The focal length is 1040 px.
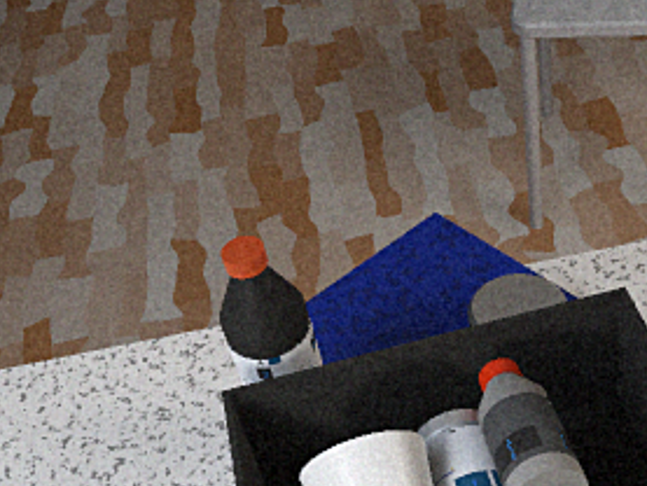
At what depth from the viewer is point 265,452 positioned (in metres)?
0.78

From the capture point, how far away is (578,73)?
97.34 inches

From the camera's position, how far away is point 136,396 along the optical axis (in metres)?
0.92

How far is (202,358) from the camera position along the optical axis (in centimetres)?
93.9

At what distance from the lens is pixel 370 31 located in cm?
276.8

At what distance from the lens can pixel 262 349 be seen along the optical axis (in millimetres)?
755

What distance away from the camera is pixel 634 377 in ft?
2.48

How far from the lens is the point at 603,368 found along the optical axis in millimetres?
790
